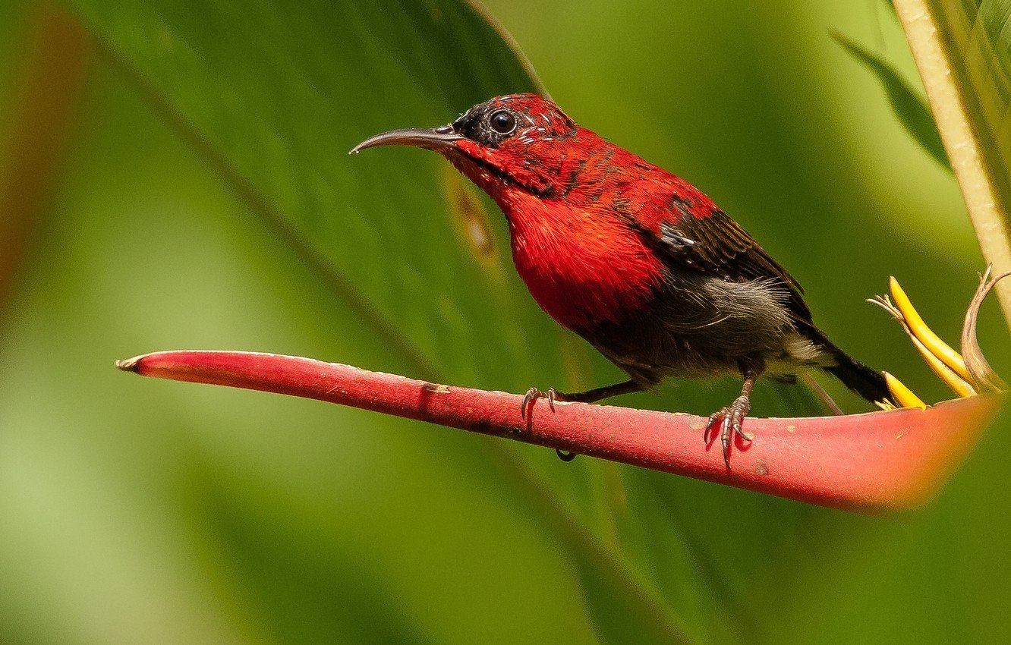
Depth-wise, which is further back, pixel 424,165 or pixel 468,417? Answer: Pixel 424,165.
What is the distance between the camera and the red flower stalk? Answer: 0.270 m.
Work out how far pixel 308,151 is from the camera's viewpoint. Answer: 0.370 m.
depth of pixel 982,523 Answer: 0.211 m.
